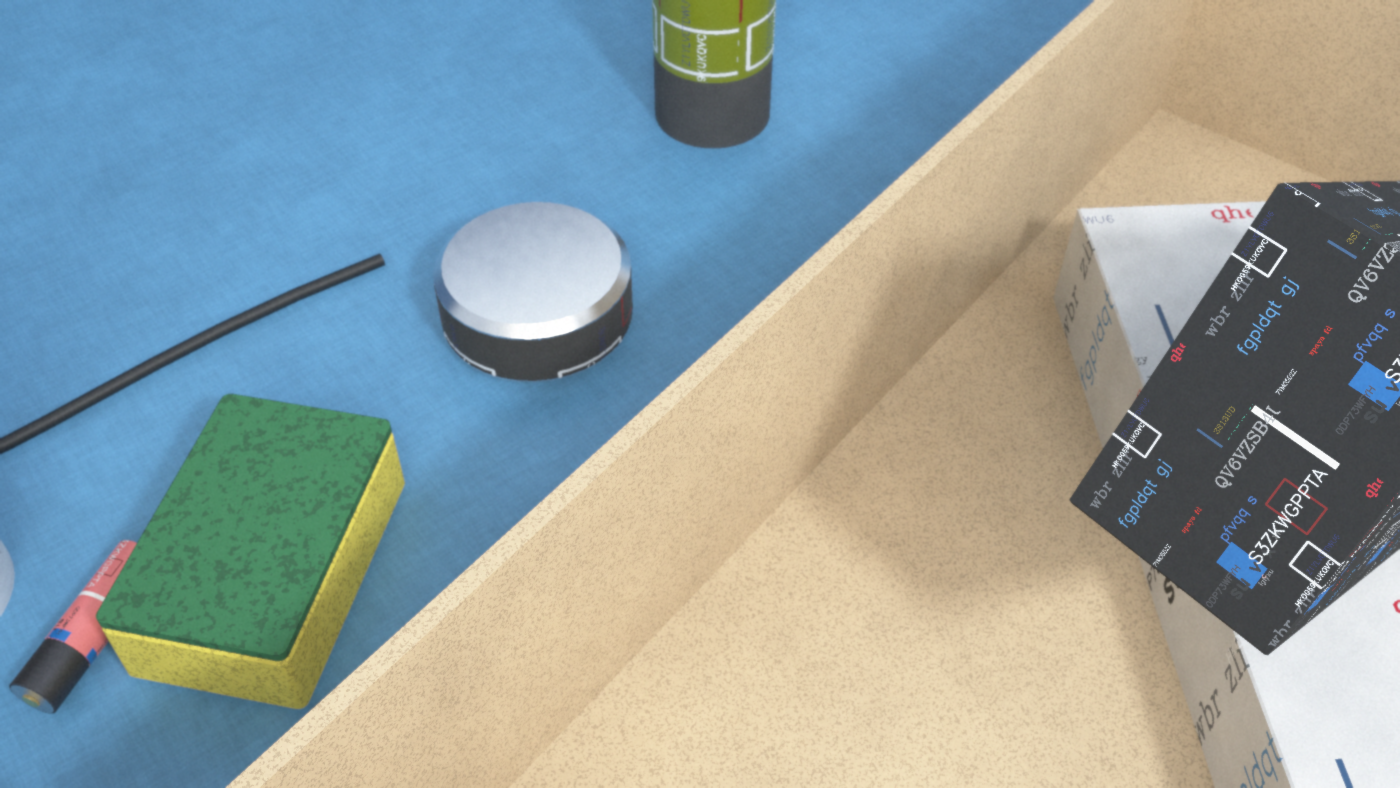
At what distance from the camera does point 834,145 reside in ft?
2.33

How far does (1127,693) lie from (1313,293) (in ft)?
0.69

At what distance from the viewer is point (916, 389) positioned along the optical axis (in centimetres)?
59.5

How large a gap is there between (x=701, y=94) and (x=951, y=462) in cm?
23.2

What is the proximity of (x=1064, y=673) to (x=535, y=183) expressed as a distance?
0.35m

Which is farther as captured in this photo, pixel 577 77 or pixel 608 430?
pixel 577 77

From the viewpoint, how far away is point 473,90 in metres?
0.74

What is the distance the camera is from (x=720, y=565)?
533 millimetres

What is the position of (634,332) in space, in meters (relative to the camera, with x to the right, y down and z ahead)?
(-0.029, -0.027, 0.620)

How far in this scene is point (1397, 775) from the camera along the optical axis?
41.9cm

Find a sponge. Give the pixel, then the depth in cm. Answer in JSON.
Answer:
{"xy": [256, 551], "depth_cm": 49.3}

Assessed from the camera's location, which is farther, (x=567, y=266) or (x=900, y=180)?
(x=567, y=266)

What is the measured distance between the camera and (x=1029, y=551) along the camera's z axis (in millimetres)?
539

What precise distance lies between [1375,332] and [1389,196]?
0.08 m

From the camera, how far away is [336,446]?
52.5 cm

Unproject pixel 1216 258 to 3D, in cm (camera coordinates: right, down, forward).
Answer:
(21.1, -5.5, 57.0)

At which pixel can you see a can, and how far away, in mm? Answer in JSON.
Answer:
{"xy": [534, 291], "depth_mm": 587}

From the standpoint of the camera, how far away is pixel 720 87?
679 mm

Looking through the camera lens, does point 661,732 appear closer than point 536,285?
Yes
